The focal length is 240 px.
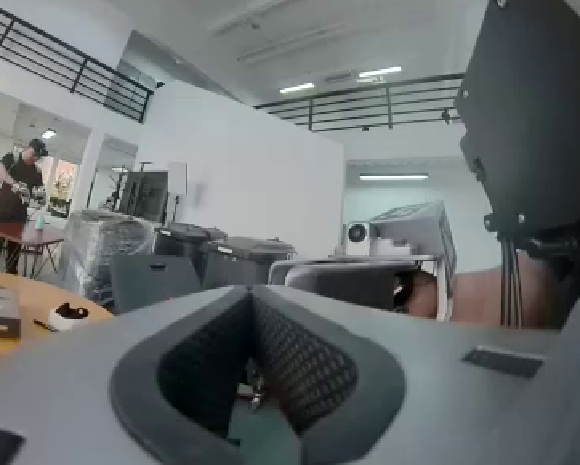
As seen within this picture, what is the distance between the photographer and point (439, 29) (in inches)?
198.17

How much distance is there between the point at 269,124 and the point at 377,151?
2565 mm

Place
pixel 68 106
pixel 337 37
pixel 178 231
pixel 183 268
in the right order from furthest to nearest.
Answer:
1. pixel 337 37
2. pixel 68 106
3. pixel 178 231
4. pixel 183 268

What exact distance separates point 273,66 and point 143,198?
756.1 cm

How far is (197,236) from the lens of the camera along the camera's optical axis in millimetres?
2757

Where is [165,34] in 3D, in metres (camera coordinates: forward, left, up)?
(4.957, 3.685, 5.791)

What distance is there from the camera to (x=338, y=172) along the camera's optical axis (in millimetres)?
3090

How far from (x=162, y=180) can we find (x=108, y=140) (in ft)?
9.37

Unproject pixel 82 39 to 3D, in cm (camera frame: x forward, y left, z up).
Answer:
(324.0, 505.9, 438.5)

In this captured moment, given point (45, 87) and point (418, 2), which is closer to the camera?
point (45, 87)

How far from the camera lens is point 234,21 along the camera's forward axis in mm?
5519

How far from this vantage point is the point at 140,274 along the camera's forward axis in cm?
153.2

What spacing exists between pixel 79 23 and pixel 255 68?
6.72m

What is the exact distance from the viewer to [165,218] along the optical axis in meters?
4.02

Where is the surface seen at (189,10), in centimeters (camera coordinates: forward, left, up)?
(517.0, 314.9, 708.3)

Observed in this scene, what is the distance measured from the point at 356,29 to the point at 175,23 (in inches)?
233.77

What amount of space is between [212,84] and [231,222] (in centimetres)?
662.7

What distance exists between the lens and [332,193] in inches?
123.40

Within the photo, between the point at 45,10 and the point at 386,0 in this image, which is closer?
the point at 45,10

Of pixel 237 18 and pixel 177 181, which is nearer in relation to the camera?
pixel 177 181

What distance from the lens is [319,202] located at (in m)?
3.21

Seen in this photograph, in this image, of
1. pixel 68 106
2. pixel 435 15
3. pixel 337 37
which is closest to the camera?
pixel 68 106

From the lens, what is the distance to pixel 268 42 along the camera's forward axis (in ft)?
22.07
